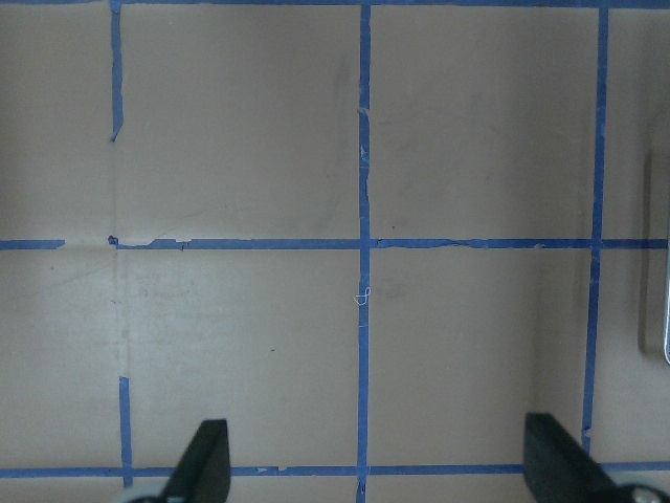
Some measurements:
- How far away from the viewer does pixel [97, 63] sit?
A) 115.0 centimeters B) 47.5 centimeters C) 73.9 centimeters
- B)
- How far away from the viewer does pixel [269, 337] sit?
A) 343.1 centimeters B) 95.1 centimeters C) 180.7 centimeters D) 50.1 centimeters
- D)
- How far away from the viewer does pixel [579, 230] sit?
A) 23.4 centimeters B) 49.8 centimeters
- B)
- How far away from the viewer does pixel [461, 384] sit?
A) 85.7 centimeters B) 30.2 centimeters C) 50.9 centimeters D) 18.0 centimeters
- C)
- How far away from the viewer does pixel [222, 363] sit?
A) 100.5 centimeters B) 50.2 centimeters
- B)
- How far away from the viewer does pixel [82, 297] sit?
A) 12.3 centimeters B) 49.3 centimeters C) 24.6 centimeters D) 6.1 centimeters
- B)
